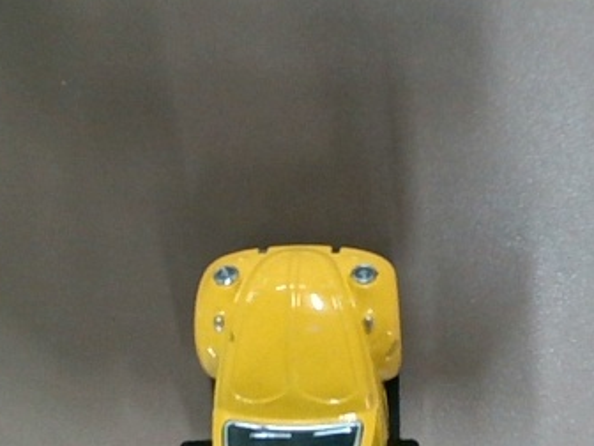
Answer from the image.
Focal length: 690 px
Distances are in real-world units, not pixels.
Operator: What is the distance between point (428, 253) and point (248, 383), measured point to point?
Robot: about 0.057 meters
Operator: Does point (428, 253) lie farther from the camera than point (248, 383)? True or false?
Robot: true
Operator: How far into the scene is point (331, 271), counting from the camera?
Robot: about 0.140 meters
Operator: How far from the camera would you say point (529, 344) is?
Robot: about 0.166 meters
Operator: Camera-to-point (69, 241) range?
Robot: about 0.177 meters
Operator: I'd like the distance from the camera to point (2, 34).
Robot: about 0.170 meters
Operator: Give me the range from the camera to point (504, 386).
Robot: about 0.169 meters
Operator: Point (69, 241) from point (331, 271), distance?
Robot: about 0.074 meters
